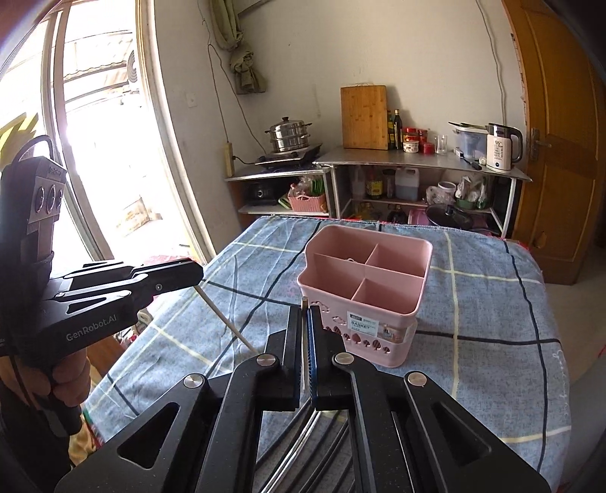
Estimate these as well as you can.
The spot at column 197, row 310 is at a depth of 41.8 cm.
The depth at the spot at column 159, row 124 is 100.7 cm.
From the viewpoint of this photo, the spot at column 136, row 195 is 304.8 cm away.
